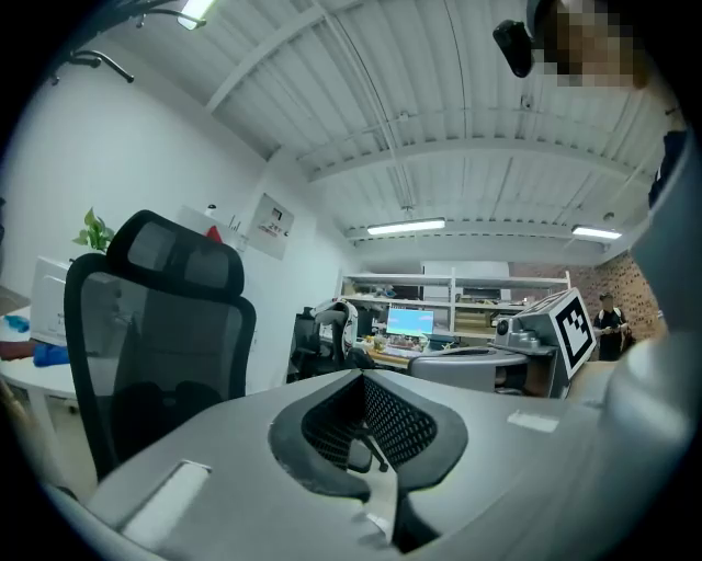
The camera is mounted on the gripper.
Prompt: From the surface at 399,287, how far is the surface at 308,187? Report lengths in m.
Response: I'd say 2.220 m.

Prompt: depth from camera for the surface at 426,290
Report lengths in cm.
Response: 286.2 cm or so.

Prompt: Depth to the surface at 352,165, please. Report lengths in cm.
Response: It's 162.0 cm away.

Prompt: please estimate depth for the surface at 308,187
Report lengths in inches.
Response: About 75.4 in from the camera.

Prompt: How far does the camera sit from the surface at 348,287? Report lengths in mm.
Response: 2952 mm or so.

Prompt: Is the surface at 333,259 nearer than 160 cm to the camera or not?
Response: No

